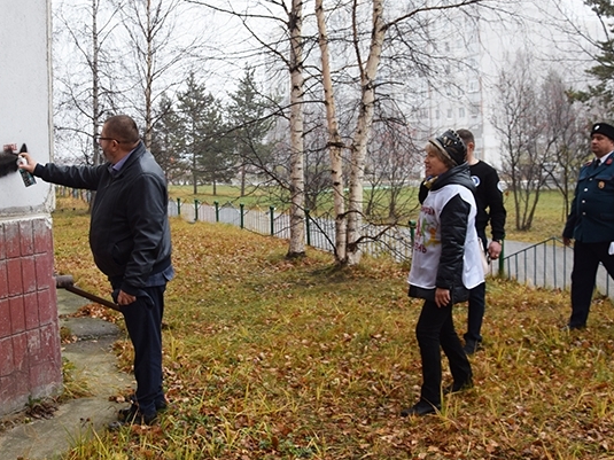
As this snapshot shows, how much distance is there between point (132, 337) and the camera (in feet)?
13.7

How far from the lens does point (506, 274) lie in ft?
36.4

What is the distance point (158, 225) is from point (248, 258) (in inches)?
336

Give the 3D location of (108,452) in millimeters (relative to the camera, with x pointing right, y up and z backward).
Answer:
(-1075, -1204, -3668)

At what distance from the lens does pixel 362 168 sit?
981 centimetres

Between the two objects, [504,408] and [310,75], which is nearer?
[504,408]

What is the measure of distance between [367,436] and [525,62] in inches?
1472

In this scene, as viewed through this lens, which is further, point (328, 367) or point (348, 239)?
point (348, 239)

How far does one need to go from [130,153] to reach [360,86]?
20.9 feet

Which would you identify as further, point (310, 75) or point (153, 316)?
point (310, 75)

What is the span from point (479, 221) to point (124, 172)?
3.32m

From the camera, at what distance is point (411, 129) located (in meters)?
10.8

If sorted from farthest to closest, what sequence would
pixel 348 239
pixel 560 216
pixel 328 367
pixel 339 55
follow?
pixel 560 216 > pixel 339 55 > pixel 348 239 > pixel 328 367

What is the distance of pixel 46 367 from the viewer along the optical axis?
4.45m

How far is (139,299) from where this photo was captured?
13.4 ft

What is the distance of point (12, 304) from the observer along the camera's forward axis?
13.6 ft

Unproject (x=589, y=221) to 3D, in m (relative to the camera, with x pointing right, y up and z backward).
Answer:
(2.58, 0.08, -6.39)

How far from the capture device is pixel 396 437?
4.21m

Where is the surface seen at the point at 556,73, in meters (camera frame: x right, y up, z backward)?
(14.05, 8.84, -38.98)

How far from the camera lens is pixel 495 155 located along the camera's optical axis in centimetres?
5230

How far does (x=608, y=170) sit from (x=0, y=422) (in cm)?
538

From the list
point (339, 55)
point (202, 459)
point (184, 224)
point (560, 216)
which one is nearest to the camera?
point (202, 459)

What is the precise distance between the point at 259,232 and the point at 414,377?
15.3 meters
